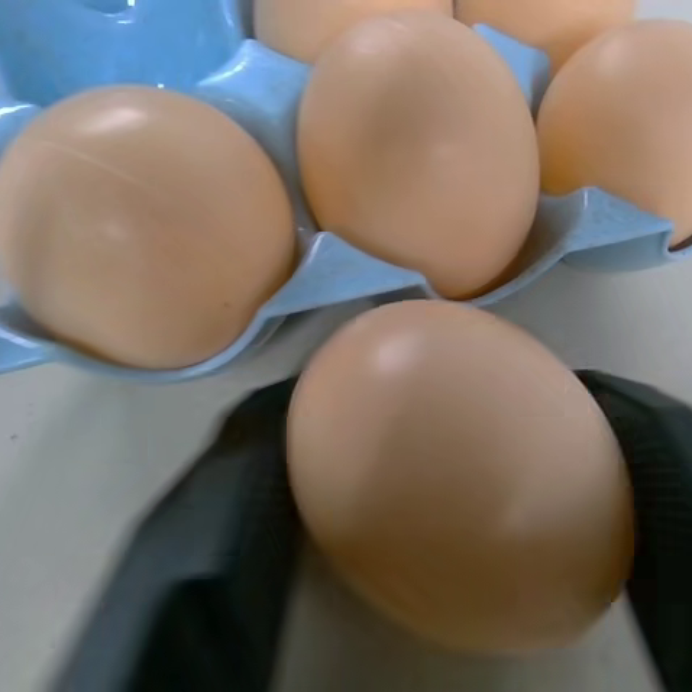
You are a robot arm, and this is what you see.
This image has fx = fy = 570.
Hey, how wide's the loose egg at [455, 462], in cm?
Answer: Approx. 4.8 cm.
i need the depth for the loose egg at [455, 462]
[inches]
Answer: Approx. 2.5 in.
